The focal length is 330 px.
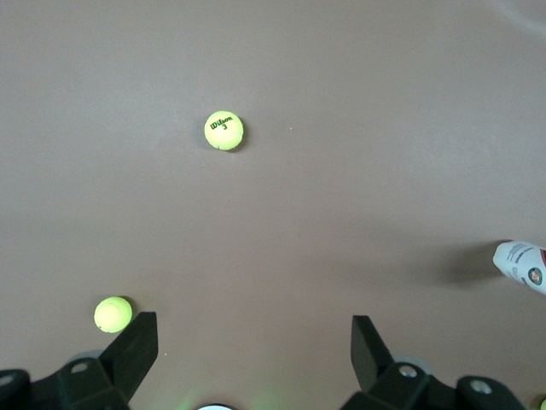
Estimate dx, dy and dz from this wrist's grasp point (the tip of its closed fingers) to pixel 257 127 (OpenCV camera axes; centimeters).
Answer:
(-2.5, -21.6, 46.4)

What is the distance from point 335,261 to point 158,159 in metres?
0.40

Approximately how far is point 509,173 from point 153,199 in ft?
2.28

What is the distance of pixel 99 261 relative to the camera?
673 millimetres

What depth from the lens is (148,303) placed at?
68.3cm

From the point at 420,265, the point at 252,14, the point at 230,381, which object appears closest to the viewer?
the point at 252,14

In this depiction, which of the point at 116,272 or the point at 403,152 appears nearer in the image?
the point at 403,152

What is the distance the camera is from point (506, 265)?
24.01 inches

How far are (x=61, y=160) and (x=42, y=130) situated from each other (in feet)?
0.22

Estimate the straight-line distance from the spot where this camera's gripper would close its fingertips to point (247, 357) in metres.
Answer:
0.59

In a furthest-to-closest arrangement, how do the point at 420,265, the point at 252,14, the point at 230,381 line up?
the point at 230,381
the point at 420,265
the point at 252,14

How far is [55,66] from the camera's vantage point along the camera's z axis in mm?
620

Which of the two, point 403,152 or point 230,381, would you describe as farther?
point 230,381

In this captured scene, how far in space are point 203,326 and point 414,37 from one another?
0.70m

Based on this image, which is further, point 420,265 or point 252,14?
point 420,265

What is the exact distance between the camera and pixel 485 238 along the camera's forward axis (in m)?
0.65

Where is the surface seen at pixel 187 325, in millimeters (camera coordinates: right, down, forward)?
(-185, 245, 688)

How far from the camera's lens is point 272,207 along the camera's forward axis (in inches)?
25.58

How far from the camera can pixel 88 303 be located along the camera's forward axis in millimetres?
686

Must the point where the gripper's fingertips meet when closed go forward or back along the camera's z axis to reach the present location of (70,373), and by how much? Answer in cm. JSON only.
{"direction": "back", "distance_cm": 6.3}

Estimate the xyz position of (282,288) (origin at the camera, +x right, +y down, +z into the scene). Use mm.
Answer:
(15, 162, 672)

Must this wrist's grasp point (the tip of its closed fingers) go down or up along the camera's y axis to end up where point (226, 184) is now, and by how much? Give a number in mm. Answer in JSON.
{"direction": "up", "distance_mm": 110}

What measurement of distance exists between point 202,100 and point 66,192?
32.8 cm

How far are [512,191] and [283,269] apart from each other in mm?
471

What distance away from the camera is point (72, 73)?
62.1cm

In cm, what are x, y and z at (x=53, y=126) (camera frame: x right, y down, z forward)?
(-43.2, -15.9, 63.6)

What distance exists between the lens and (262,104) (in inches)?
24.51
